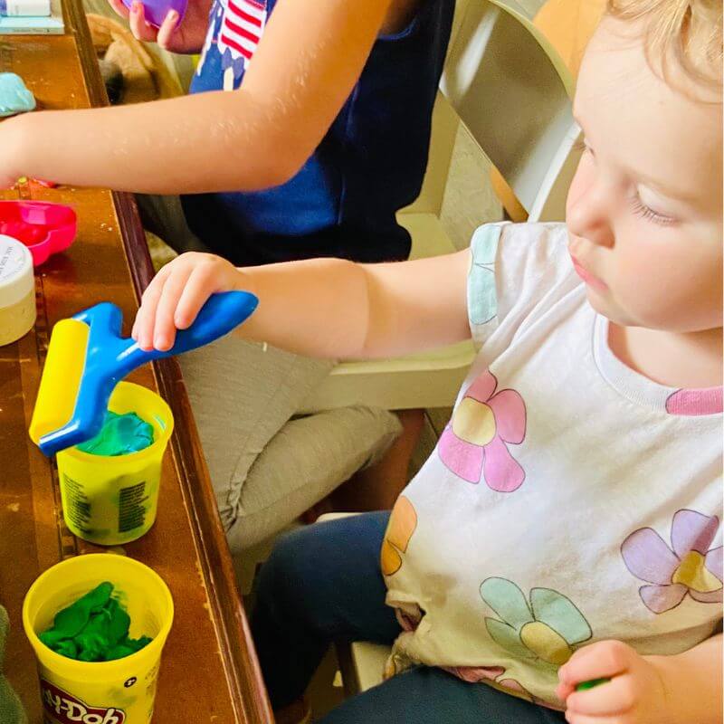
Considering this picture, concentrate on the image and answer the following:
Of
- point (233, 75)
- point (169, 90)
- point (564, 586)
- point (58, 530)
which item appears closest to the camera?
point (58, 530)

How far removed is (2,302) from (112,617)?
28 centimetres

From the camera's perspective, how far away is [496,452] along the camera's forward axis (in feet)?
2.33

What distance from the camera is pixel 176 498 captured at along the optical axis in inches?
23.0

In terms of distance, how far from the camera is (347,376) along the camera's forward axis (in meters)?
1.05

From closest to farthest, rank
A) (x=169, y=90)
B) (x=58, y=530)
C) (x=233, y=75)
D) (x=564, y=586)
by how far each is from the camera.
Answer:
(x=58, y=530) → (x=564, y=586) → (x=233, y=75) → (x=169, y=90)

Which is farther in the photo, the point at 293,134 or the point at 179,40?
the point at 179,40

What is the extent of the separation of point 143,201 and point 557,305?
72 cm

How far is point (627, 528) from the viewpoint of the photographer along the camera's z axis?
2.16 feet

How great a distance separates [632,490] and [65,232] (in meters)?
0.51

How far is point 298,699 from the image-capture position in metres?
0.97

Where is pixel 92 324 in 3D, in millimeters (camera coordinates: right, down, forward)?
(-177, -25, 577)

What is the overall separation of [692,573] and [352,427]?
0.48 metres

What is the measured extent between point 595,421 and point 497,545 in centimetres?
13

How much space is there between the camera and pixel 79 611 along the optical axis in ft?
1.52

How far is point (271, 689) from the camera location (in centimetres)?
94

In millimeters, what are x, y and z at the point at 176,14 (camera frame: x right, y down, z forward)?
(-224, -419, 1056)

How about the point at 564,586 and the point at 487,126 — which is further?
the point at 487,126

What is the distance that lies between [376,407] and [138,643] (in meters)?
0.64

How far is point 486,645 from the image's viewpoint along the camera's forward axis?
2.39ft

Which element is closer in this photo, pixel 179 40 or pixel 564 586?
pixel 564 586

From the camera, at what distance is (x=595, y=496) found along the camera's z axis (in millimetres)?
667

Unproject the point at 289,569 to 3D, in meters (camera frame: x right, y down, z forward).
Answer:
(-0.07, 0.20, 0.85)
